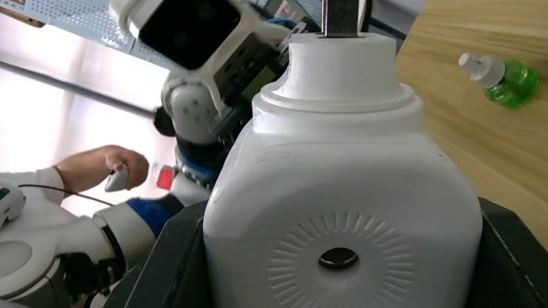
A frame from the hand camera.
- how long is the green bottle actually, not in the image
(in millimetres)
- Looks like 80 mm.
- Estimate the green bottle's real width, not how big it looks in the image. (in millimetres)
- I'd say 39 mm.
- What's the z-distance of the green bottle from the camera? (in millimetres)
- Depth: 369 mm.
